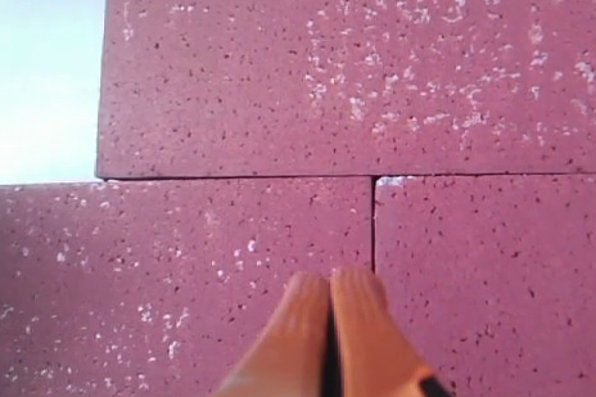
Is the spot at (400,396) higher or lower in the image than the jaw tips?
lower
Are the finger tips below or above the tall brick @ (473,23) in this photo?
below
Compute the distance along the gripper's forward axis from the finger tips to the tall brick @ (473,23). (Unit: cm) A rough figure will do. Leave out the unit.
14
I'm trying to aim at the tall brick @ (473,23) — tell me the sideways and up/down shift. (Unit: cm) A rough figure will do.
right: 5, then up: 3
